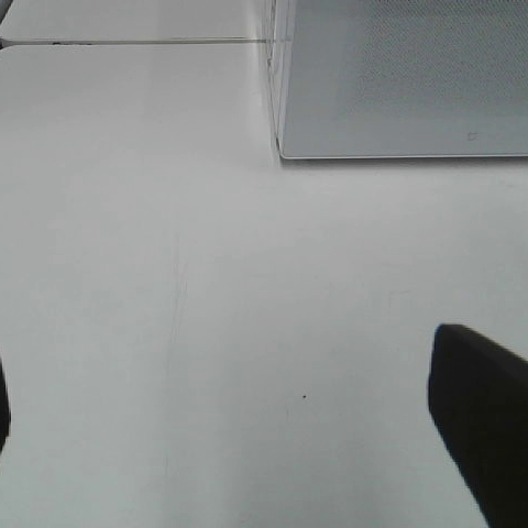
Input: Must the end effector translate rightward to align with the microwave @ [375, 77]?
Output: Yes
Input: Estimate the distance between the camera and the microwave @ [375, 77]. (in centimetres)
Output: 47 cm
